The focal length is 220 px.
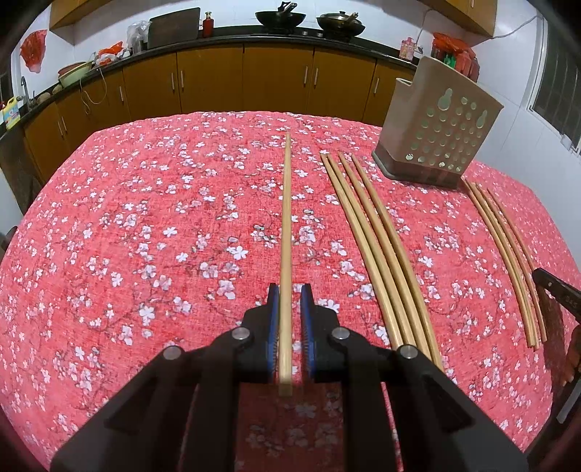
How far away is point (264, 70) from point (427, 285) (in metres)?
1.27

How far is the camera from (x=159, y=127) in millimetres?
259

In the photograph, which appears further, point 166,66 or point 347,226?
point 166,66

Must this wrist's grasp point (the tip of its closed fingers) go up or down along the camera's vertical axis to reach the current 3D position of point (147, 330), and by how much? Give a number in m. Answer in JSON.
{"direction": "down", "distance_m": 0.020}

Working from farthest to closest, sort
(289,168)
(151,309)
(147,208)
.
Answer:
(289,168) > (147,208) > (151,309)

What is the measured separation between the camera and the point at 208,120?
27.3 cm

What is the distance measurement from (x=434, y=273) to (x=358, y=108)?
1360 mm

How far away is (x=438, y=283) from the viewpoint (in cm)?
14.3

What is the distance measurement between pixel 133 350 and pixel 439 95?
30.4cm

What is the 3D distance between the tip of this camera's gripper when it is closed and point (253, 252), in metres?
0.04

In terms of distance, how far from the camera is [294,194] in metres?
0.19

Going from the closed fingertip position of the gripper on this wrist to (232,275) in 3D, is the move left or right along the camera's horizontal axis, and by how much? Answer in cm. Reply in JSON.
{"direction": "left", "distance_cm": 3.5}

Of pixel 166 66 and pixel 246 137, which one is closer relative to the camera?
pixel 246 137

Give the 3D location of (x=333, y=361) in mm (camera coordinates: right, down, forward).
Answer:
(15, 43, 67)

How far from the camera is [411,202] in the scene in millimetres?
201

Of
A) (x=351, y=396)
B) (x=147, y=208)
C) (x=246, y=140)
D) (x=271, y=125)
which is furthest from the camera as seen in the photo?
(x=271, y=125)

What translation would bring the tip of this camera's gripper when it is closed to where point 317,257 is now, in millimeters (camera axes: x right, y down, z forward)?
(19, -21, 18)

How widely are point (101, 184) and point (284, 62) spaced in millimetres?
1176

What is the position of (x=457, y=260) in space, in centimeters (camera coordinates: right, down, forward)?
(15.1, 2.2, 15.9)

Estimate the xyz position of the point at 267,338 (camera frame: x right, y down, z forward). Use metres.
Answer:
(-0.008, 0.038, 0.077)

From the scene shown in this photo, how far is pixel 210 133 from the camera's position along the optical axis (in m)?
0.25

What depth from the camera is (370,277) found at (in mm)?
141

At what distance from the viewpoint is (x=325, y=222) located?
0.558 feet

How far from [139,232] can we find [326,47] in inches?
50.80

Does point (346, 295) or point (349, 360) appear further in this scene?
point (346, 295)

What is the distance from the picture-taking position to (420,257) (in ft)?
0.52

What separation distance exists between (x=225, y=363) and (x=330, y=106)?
140.8cm
